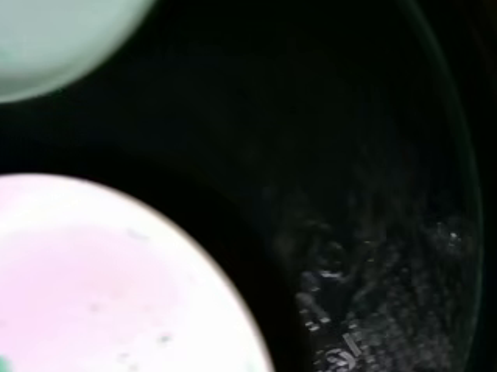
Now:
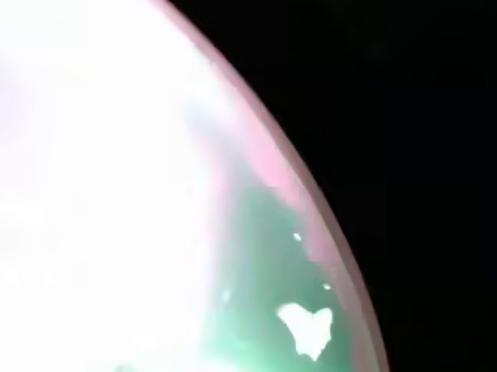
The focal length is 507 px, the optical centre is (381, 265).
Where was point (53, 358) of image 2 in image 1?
[156, 279]
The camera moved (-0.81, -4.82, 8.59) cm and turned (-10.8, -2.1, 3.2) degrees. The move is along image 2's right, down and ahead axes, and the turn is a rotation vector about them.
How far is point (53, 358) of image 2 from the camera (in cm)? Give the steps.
Match in image 1: (156, 279)
Lens distortion: small
Corrected for the turn = (156, 279) rotated by (10.8, 2.1, -3.2) degrees = (174, 195)
Shift in y = 195 - 358 = -163 px
Pixels from centre = 195 - 265 = -70 px
Depth = (focal length × move down - pixels from centre × move ahead) / shift = (507 × (-4.82) - (-70) × 8.59) / (-163) = (-2443.74 - (-601.3)) / (-163) = -1842.44 / (-163) = 11.3 cm
